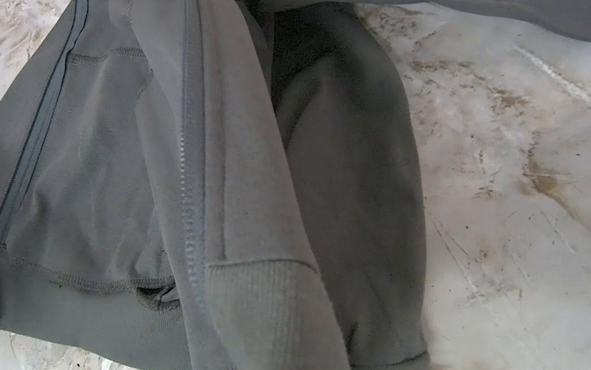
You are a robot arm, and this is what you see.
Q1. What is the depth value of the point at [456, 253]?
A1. 265 mm

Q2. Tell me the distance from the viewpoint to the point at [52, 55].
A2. 388 mm

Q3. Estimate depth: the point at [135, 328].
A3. 283 mm

